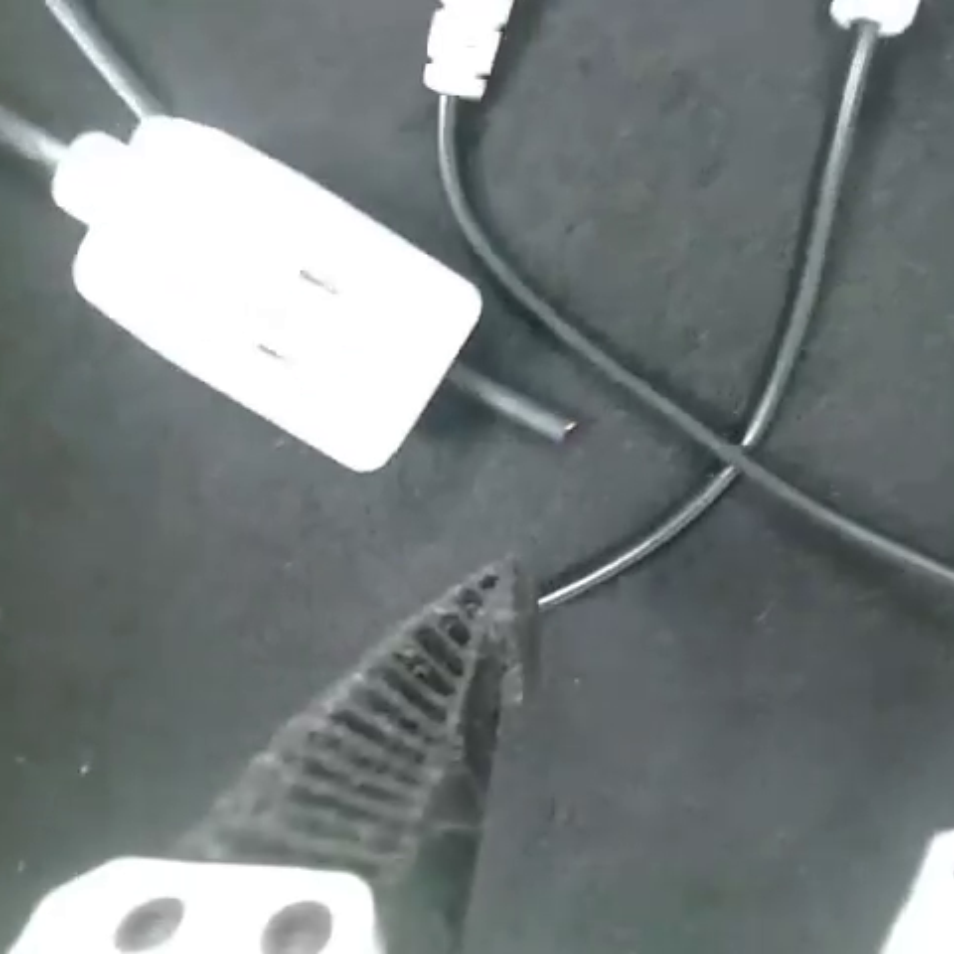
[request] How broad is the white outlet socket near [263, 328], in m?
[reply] 0.033
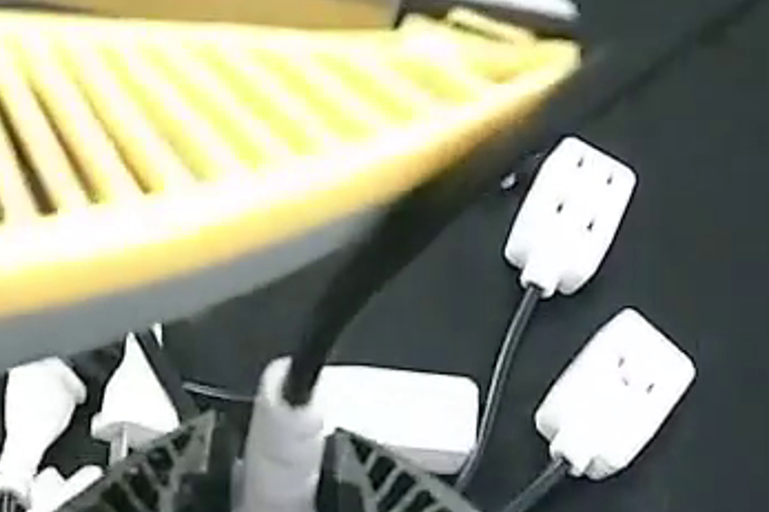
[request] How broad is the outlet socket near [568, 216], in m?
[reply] 0.032
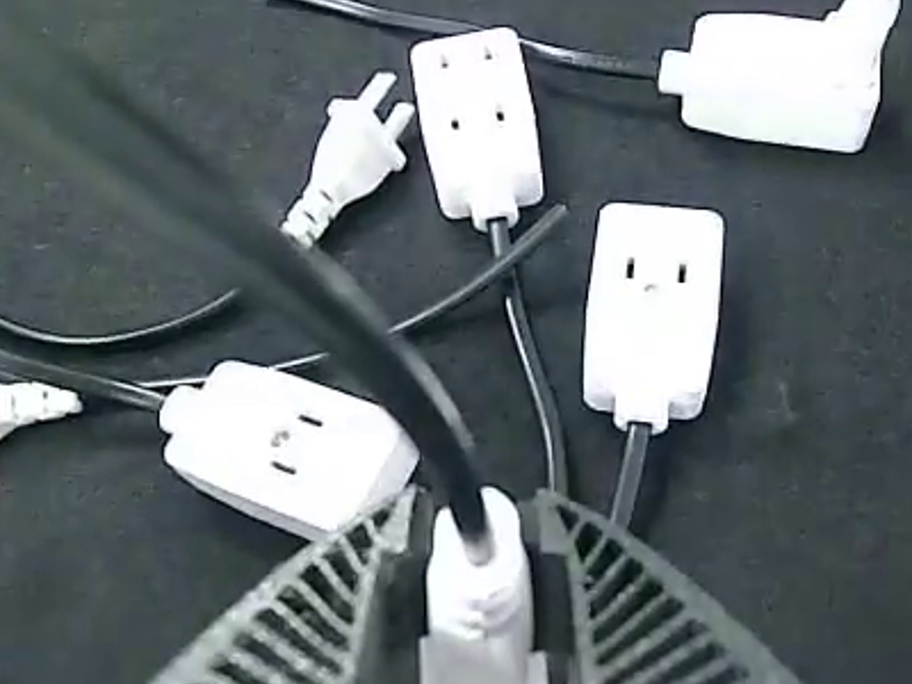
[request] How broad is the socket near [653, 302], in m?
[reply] 0.031
